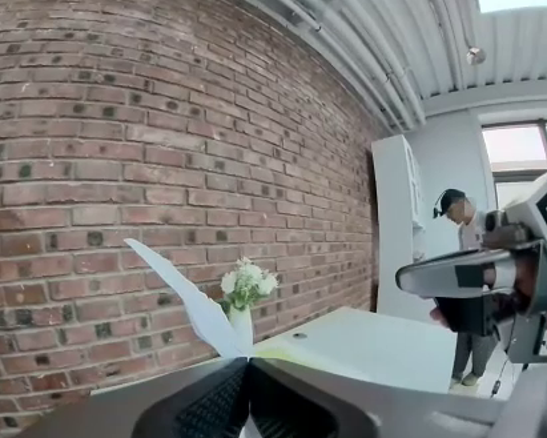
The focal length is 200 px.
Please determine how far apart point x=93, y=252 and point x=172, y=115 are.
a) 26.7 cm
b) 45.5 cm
b)
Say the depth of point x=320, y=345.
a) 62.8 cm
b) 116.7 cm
a)
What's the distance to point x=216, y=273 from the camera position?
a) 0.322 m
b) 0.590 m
b)
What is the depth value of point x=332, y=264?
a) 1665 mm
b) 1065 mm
b)
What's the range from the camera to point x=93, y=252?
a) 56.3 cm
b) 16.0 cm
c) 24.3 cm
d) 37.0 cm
d)
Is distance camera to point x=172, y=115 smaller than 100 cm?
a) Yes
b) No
a)
